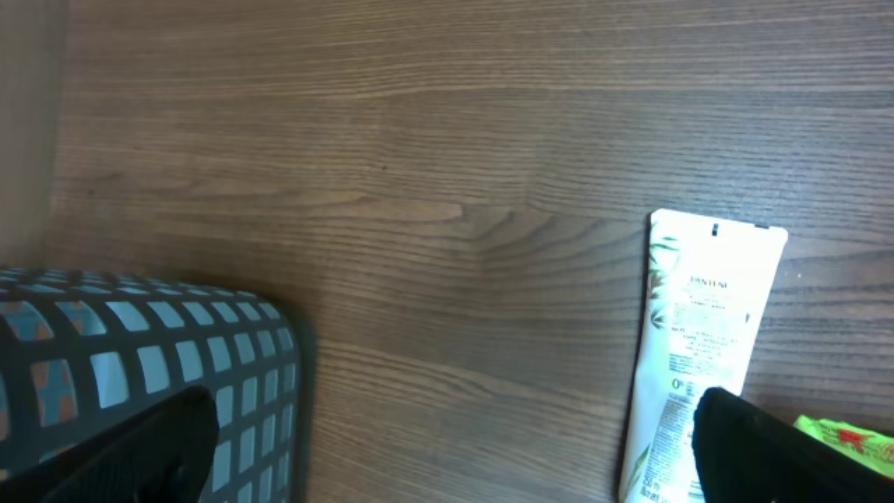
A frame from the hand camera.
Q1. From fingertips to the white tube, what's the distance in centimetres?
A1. 25.0 centimeters.

